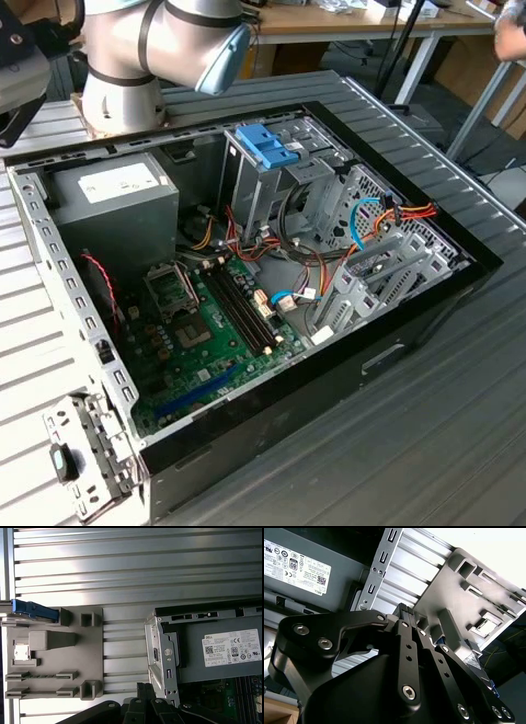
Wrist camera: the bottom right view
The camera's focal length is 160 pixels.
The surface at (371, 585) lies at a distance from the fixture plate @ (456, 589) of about 0.239 m.
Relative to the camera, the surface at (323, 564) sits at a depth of 0.186 m.
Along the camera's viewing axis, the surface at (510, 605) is 0.369 m out.
